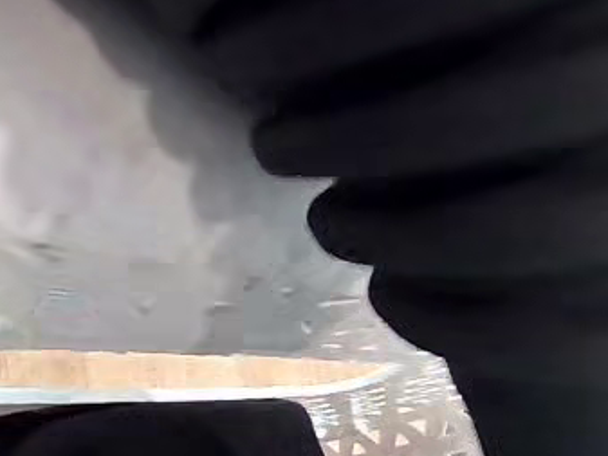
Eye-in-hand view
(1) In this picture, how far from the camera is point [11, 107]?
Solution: That's 6.6cm.
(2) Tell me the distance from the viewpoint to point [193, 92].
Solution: About 7.7cm.
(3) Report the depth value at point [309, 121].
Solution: The depth is 6.6cm.
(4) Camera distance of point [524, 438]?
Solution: I'd estimate 7.2cm.
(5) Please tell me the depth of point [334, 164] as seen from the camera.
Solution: Somewhere near 6.7cm.
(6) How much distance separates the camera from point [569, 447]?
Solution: 7.0cm.
